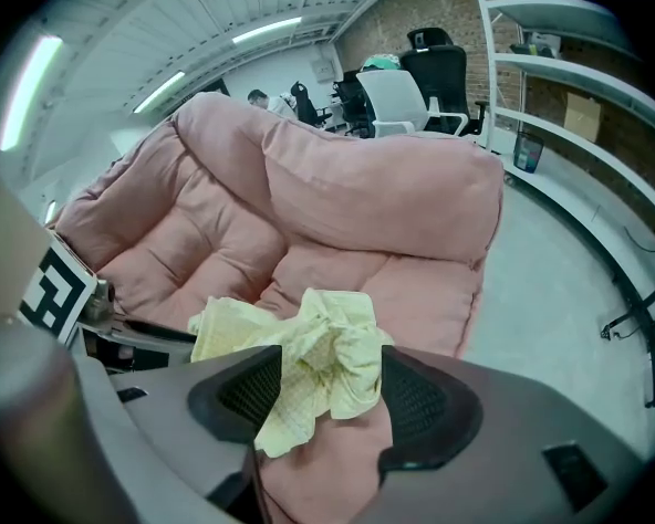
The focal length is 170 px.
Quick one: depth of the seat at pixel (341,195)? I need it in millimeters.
About 228 millimetres.

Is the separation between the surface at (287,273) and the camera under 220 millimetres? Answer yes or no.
No.

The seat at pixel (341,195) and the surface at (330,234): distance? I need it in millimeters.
About 73 millimetres.

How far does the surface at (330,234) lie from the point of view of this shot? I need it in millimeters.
About 280 millimetres.

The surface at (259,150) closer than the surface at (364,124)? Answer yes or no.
Yes.

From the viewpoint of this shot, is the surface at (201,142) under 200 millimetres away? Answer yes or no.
No.

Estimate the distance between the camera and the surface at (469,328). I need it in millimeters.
About 185 millimetres.

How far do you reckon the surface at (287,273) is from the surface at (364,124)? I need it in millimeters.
About 2829 millimetres.

